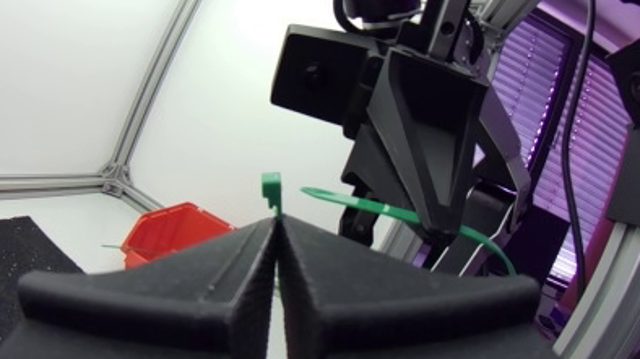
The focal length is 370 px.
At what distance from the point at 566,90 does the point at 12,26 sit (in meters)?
2.946

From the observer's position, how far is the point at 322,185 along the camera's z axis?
2.759 ft

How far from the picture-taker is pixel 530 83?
7.861 feet

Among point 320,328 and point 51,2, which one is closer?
point 320,328

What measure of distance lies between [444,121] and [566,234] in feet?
6.726

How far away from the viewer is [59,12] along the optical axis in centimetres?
51.8

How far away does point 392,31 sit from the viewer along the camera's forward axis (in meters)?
0.216

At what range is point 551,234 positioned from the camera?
1.692m

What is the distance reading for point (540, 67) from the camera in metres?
2.369

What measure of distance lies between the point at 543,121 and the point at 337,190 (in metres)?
2.313

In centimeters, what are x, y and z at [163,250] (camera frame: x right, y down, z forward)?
(-32.6, 16.1, 72.4)

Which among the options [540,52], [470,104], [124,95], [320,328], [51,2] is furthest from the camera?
[540,52]

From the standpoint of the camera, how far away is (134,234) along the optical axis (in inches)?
22.47

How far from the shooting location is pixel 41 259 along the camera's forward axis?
0.458 m

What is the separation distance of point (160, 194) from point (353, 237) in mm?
816

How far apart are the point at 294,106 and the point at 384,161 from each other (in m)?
0.074

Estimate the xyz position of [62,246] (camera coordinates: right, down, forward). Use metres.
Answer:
(-0.459, 0.140, 0.546)

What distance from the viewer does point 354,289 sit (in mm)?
50

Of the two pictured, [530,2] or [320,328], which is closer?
[320,328]

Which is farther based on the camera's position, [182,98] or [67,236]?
[182,98]

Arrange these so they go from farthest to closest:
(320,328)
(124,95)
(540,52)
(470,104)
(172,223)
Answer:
(540,52), (124,95), (172,223), (470,104), (320,328)

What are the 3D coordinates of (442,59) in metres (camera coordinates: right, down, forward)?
(0.057, -0.053, 0.156)

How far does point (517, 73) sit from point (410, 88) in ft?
9.109
